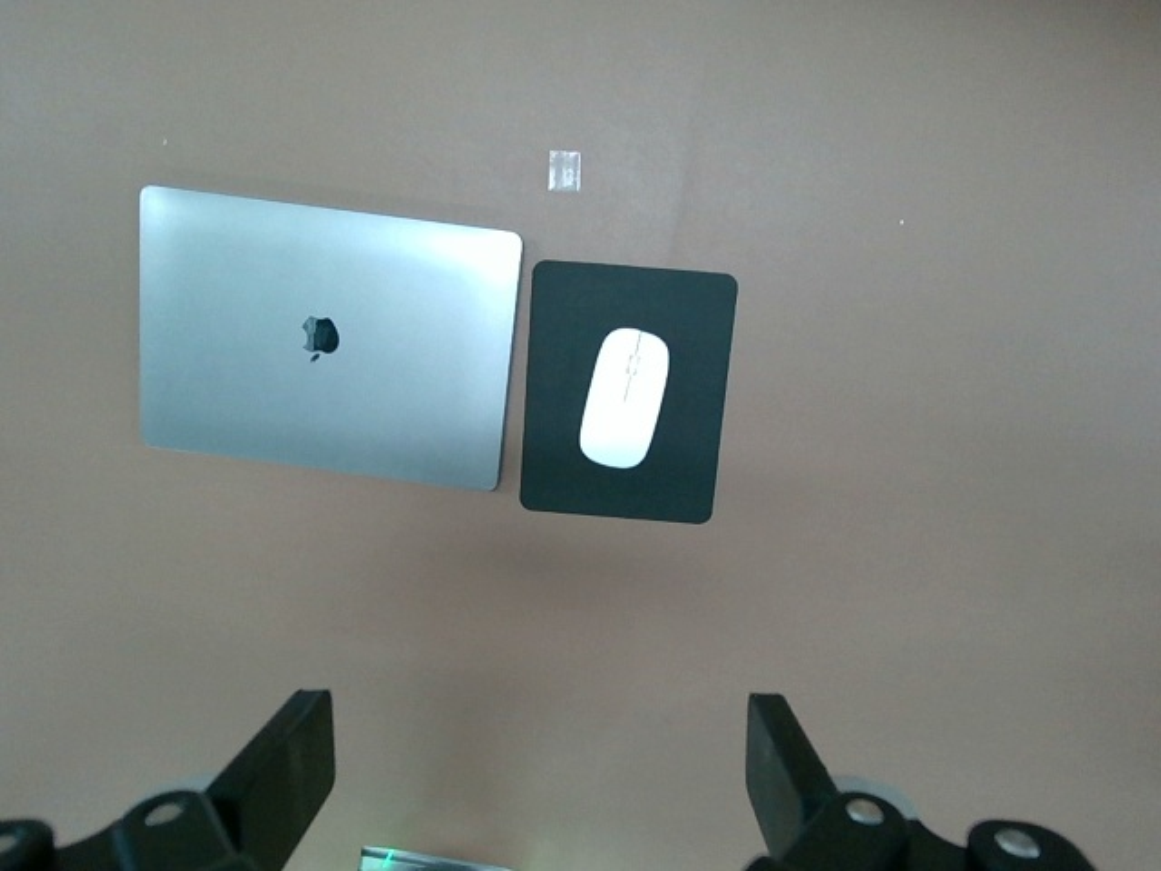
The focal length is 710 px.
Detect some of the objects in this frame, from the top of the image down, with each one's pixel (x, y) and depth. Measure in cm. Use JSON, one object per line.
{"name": "small clear plastic square", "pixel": [565, 166], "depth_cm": 54.2}
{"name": "black mouse pad", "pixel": [574, 307], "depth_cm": 56.2}
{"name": "silver laptop", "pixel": [360, 343], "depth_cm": 56.7}
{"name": "white computer mouse", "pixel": [628, 381], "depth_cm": 57.1}

